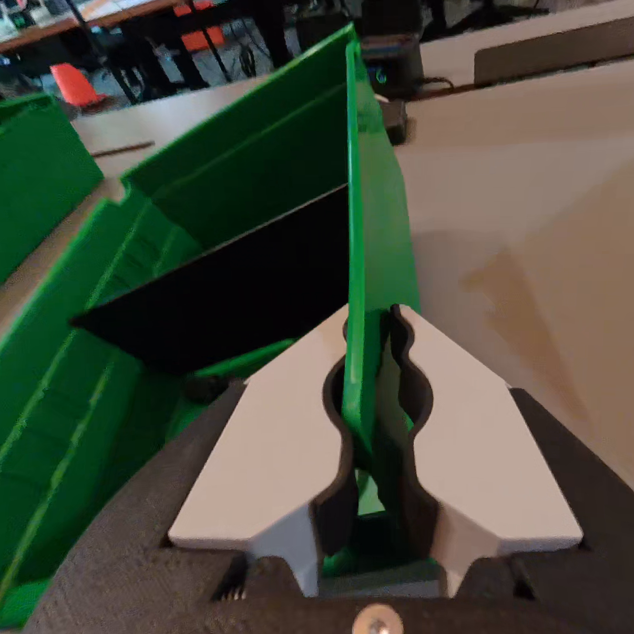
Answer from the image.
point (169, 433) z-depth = 29.4cm
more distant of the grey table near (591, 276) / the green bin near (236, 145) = the green bin
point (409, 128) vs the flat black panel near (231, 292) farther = point (409, 128)
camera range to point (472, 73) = 50.2cm
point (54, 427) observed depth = 24.5cm
